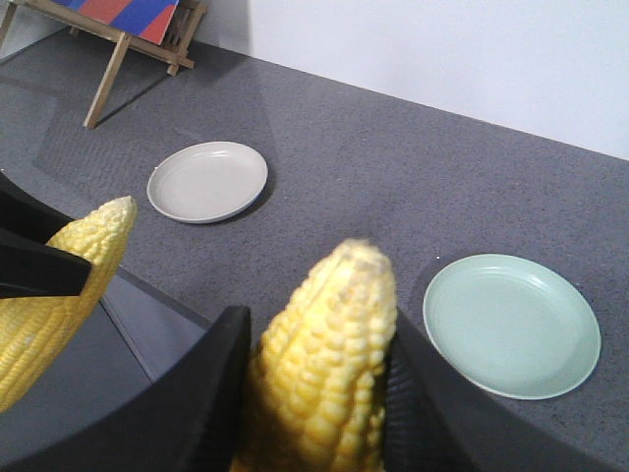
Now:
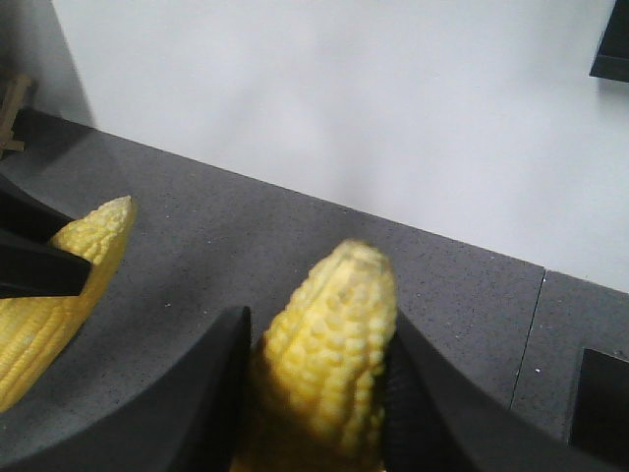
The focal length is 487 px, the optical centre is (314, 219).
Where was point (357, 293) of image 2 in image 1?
moved
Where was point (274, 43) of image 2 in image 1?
out of view
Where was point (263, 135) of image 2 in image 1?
[413, 55]
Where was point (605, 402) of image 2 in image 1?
out of view
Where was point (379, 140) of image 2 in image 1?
[525, 54]
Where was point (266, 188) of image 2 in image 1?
[404, 105]
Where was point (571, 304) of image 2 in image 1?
out of view
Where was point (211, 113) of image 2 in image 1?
[368, 36]
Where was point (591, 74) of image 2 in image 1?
out of view
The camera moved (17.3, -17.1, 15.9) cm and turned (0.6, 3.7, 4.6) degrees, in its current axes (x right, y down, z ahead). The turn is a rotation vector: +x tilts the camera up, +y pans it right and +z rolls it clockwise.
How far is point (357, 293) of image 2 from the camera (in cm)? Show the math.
In image 1: it moved, so can't triangulate
Depth: about 10.1 cm
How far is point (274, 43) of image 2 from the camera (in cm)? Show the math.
In image 1: out of view, so can't triangulate
Depth: about 61.0 cm
